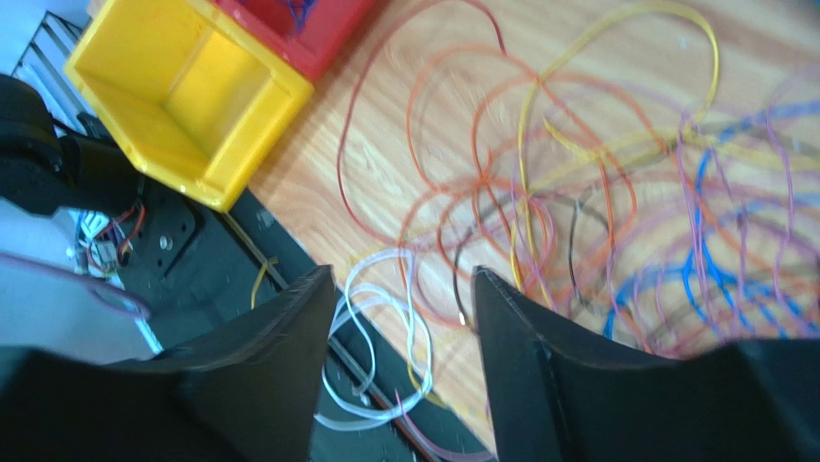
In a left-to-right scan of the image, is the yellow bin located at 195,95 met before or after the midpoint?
Before.
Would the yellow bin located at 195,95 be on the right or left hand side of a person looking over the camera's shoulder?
Left.
